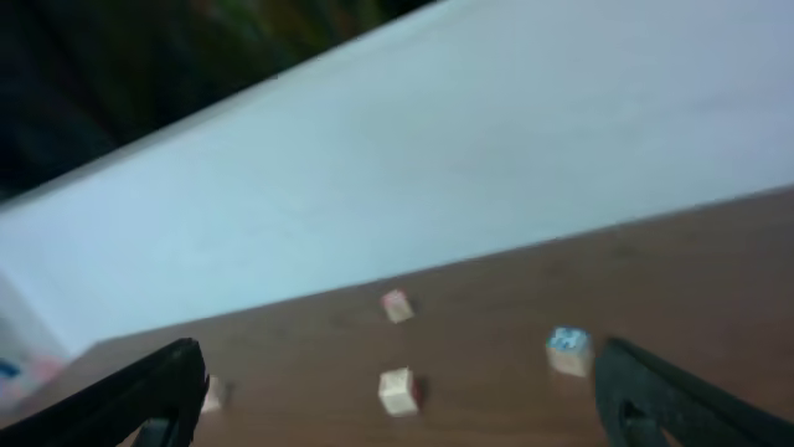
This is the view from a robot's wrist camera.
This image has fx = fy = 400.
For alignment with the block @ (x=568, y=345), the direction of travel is right.
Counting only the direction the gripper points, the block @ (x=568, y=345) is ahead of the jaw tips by 0.216m.
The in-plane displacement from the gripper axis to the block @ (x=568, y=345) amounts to 0.159m to the right and 0.184m down.
